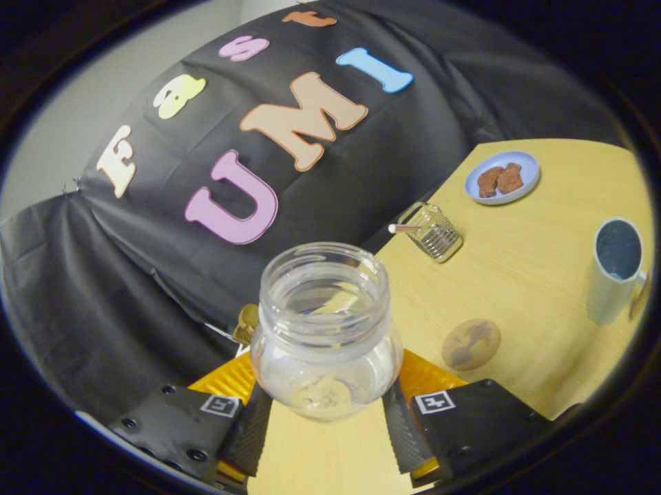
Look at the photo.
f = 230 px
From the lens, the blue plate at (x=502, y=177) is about 39 cm away.
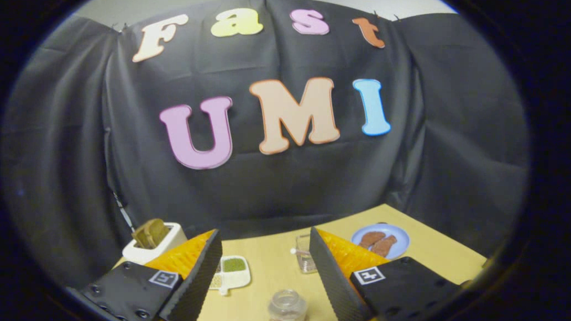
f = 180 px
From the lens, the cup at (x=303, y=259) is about 40 cm away.
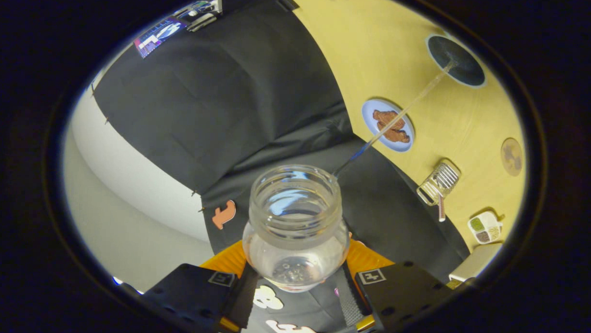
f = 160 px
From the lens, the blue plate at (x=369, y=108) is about 42 cm away.
